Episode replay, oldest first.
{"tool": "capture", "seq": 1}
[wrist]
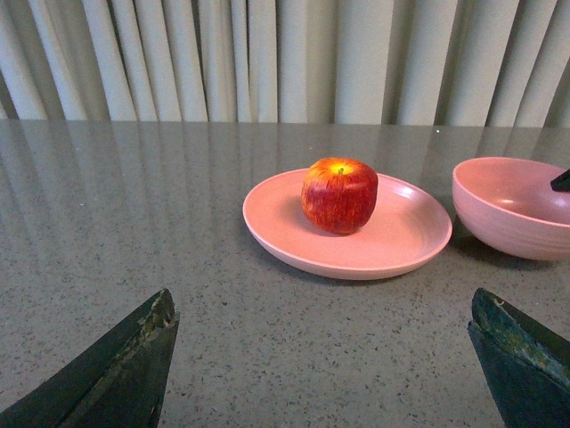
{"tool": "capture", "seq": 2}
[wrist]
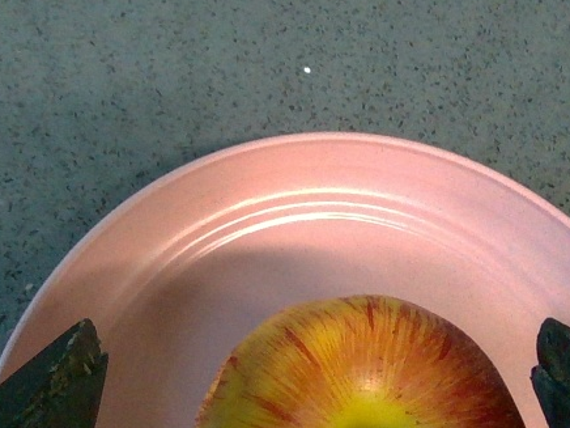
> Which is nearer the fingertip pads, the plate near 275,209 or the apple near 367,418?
My pick is the apple.
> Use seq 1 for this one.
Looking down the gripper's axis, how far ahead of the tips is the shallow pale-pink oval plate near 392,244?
About 0.198m along the axis.
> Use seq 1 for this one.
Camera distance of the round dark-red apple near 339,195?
0.306m, roughly.
